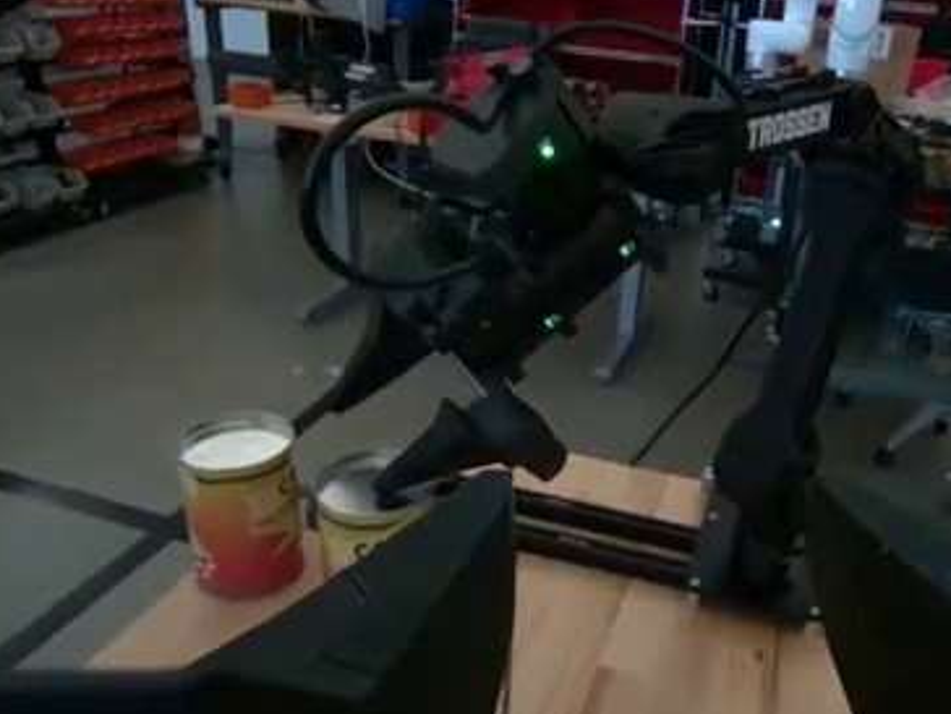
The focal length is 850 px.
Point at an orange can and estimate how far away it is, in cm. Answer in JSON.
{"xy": [239, 474], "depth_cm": 48.8}
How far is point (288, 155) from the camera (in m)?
5.58
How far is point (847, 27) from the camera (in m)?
1.93
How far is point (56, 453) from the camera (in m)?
2.47
